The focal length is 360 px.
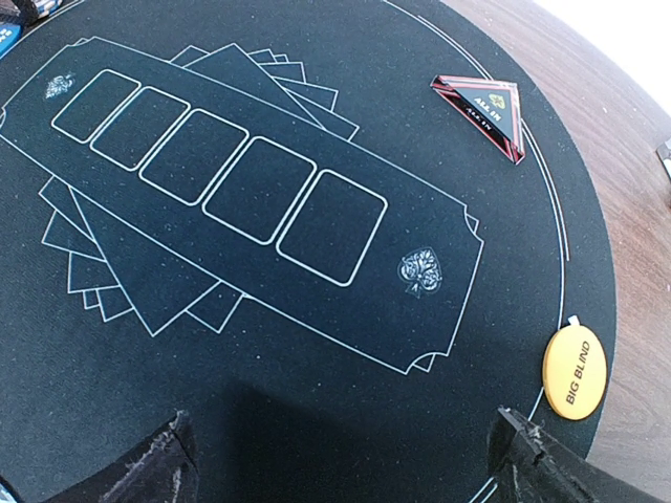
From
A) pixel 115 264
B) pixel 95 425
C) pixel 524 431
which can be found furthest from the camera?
pixel 115 264

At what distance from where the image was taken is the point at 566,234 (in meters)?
0.178

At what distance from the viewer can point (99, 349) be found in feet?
0.360

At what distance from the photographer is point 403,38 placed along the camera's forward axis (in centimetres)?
20.8

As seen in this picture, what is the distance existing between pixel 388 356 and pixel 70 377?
4.95 inches

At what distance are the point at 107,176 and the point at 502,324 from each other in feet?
0.626

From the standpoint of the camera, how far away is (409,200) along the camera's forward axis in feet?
0.527

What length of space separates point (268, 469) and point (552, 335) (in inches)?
5.61

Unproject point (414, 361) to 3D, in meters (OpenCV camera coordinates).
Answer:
(0.029, 0.045, 0.135)

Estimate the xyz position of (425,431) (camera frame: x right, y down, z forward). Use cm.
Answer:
(3.3, 7.2, 12.5)

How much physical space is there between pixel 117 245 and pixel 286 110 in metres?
0.101

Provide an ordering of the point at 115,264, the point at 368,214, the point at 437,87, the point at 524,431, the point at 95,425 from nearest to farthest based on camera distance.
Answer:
the point at 524,431
the point at 95,425
the point at 115,264
the point at 368,214
the point at 437,87

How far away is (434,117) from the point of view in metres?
0.184

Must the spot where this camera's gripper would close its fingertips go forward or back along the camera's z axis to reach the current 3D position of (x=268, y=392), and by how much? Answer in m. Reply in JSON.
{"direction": "forward", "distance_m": 0.027}

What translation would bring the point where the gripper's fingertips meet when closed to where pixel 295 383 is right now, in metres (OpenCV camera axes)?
(-0.018, -0.006, 0.031)

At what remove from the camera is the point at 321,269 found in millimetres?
140

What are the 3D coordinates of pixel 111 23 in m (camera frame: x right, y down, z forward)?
(-0.151, -0.148, 0.167)

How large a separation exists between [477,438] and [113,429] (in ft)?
0.473

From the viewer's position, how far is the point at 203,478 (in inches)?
4.04

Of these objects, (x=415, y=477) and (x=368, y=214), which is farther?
(x=368, y=214)

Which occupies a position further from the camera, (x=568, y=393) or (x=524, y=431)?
(x=568, y=393)

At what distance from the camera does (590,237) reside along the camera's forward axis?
182 mm

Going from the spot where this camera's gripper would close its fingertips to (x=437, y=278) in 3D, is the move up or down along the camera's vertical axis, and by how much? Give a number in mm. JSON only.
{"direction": "up", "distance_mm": 42}

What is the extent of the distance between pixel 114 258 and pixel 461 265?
14.9 cm

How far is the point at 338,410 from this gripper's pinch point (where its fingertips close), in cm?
3.1

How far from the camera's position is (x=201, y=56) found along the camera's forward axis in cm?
16.9
